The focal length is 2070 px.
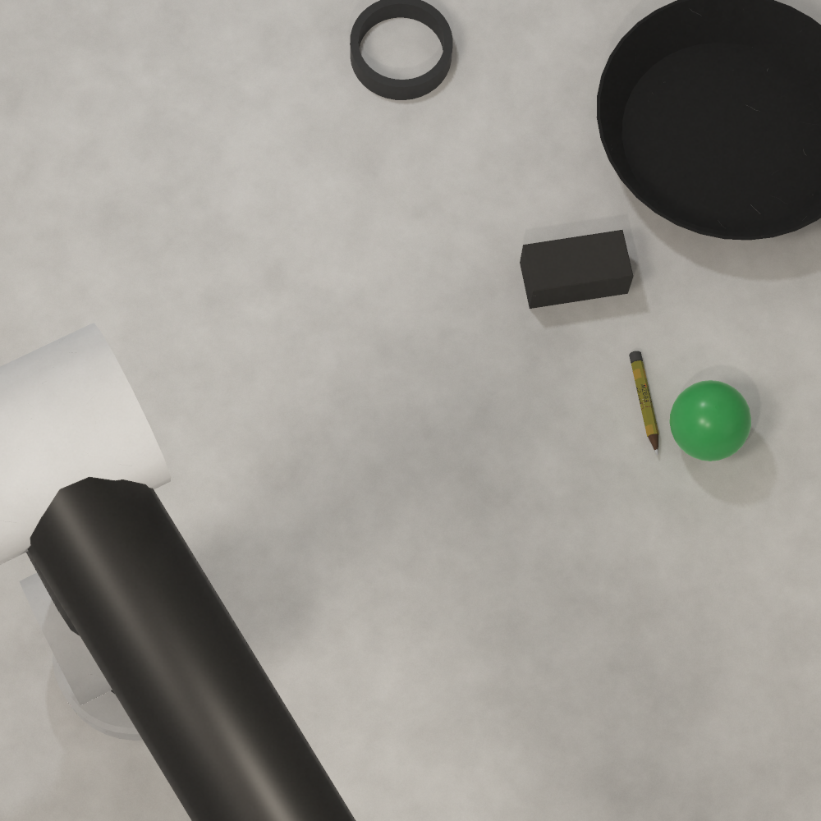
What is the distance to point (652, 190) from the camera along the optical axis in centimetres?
181.1

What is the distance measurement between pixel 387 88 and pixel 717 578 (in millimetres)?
516

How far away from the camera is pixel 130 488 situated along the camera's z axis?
1160mm

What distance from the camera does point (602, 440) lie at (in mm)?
1737

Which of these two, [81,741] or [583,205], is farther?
[583,205]

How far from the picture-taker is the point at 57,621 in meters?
1.457

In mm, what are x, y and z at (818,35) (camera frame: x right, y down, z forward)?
(359, -330, 1827)

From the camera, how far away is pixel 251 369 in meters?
1.751

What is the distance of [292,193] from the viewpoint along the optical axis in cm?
180.7

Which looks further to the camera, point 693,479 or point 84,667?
point 693,479

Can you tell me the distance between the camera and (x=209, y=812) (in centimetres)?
114.2

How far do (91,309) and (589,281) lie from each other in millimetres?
423

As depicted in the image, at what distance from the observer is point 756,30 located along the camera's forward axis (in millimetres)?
1851

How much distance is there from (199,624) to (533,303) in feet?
2.248

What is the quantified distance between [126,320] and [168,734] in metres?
0.679

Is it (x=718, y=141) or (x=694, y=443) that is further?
(x=718, y=141)

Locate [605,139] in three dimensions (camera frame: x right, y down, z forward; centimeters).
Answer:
(16.8, -23.3, 178.4)

